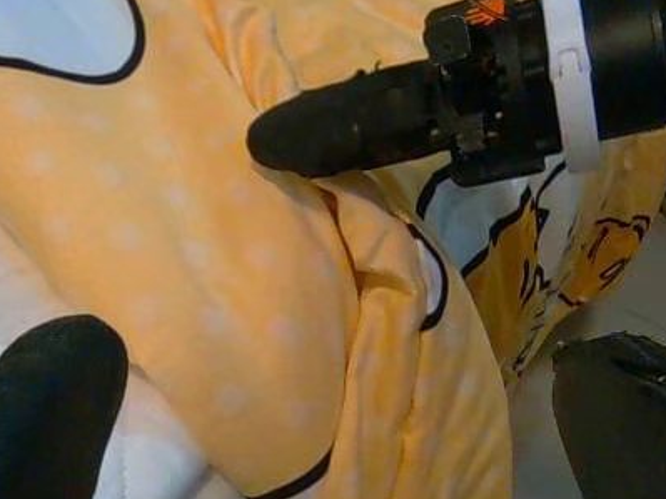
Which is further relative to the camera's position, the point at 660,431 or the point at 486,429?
the point at 486,429

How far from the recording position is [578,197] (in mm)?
483

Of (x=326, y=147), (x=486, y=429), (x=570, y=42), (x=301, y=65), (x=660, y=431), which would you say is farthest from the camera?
(x=301, y=65)

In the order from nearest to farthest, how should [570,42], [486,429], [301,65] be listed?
[570,42]
[486,429]
[301,65]

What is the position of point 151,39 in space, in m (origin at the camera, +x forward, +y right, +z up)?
(0.308, -0.081, 0.093)

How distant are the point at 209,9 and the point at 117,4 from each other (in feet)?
0.141

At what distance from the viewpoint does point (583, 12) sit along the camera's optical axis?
0.204 metres

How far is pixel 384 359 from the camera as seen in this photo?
25.8cm

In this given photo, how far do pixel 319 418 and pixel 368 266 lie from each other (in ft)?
0.194

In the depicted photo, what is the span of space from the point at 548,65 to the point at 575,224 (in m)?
0.322

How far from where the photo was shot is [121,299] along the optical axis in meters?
0.241

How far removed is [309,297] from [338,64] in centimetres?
15.4

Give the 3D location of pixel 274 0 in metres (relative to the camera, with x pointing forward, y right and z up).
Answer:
(0.393, -0.033, 0.138)

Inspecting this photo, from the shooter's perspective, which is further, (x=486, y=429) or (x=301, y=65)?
(x=301, y=65)

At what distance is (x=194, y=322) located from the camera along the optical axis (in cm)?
24.5

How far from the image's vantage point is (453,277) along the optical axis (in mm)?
279

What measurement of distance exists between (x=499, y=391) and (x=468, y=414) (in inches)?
0.87

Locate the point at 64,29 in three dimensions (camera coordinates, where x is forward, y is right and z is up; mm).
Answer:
(298, -117, 95)

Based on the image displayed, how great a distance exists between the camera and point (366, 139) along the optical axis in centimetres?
22.7

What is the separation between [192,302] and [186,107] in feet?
0.288

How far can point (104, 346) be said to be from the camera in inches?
3.57

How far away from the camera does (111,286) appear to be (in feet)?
0.793

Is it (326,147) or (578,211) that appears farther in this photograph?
(578,211)
